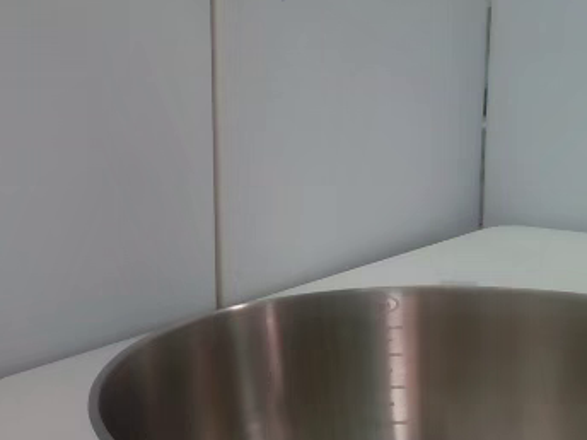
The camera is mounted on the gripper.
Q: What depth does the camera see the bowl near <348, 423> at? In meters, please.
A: In camera coordinates, the bowl near <348, 423> has a depth of 0.374 metres.
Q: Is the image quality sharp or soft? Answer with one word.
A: Soft
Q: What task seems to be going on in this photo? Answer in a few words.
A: Unclear, perhaps kitchen work
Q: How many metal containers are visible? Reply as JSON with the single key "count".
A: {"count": 1}
